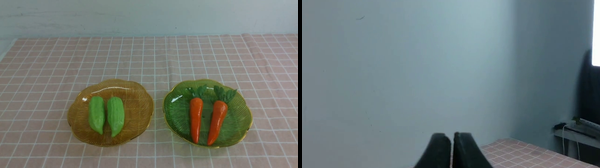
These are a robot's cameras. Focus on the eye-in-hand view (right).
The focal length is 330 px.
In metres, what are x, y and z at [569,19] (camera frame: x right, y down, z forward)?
(0.438, -0.241, 1.243)

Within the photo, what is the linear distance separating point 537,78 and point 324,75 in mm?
743

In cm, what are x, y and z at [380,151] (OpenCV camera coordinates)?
(-16.8, 15.8, 79.3)

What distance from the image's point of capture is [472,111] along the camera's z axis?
99.0cm

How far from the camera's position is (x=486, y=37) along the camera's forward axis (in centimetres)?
98.7

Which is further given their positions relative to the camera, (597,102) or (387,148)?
(597,102)

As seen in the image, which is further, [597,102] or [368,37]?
[597,102]

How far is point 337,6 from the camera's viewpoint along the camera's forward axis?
673mm

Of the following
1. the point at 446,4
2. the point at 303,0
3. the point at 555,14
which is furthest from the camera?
the point at 555,14

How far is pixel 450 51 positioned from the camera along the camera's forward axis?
0.900 metres

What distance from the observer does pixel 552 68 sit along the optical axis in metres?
1.219

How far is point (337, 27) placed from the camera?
0.679 meters

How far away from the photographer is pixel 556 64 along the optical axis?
122.6 cm

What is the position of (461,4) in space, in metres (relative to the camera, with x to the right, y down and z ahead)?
(0.029, -0.217, 0.905)

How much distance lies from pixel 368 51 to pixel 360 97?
0.102 metres

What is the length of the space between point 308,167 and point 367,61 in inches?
9.77

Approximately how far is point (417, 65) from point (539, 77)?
1.715 ft

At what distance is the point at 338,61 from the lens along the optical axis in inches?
27.08

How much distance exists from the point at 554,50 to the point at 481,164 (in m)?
1.182

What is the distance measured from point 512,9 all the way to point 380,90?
1.686 feet

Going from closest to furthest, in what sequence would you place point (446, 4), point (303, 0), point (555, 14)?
point (303, 0), point (446, 4), point (555, 14)

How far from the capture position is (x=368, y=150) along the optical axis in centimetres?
77.0

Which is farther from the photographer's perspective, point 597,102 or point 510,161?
point 597,102
